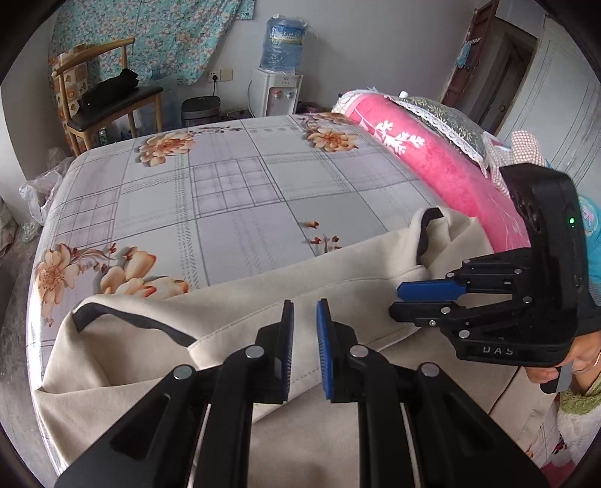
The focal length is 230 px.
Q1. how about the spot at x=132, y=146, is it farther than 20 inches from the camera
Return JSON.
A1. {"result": false}

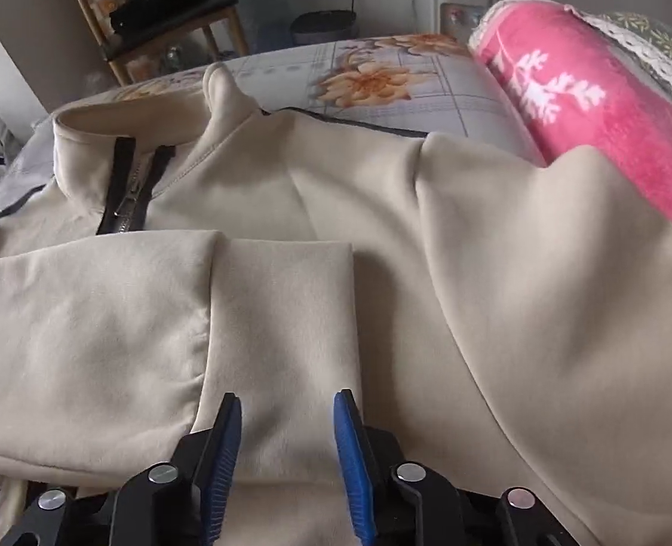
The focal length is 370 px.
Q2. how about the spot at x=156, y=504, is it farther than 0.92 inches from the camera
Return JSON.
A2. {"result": true}

